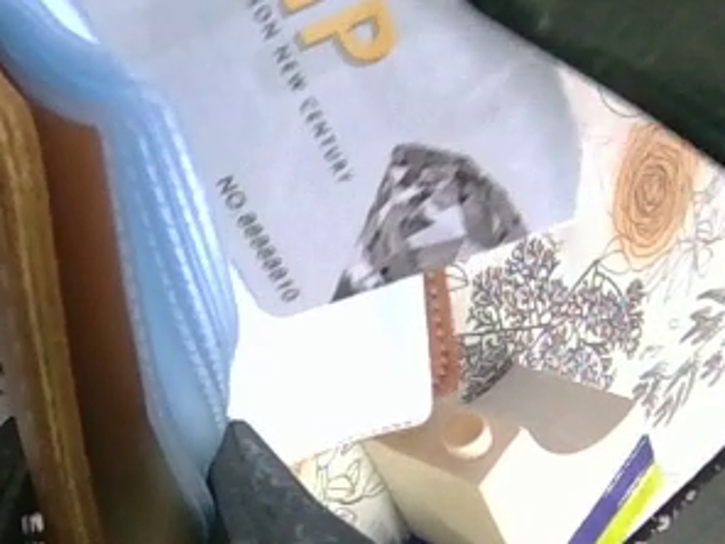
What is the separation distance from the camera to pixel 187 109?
15.0 cm

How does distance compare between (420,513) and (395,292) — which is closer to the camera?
(395,292)

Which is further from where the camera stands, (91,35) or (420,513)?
(420,513)

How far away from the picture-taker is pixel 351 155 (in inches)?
6.12

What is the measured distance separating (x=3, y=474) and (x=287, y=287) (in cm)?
6.8

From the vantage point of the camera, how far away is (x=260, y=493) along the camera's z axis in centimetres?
10.9

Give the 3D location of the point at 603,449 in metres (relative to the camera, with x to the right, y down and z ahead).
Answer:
(0.050, 0.038, 0.239)

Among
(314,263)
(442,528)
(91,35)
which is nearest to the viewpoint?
(91,35)

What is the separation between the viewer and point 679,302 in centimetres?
32.4

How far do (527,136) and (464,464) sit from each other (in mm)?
80

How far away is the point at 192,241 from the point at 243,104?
3.6 centimetres

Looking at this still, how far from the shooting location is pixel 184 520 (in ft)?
0.388

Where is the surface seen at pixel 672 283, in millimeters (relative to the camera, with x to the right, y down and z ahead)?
(84, 3, 317)

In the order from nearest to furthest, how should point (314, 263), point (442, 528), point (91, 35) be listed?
point (91, 35) → point (314, 263) → point (442, 528)

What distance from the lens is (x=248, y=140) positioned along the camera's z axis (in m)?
0.154

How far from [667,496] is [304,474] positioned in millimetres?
170

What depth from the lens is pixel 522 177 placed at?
0.159m

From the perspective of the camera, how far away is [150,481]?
114 mm

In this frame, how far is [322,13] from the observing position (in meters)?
0.143

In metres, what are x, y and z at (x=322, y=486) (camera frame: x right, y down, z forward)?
(-0.009, 0.045, 0.221)

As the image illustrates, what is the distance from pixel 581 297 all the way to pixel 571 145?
13.0cm

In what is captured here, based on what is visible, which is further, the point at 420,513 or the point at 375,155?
the point at 420,513
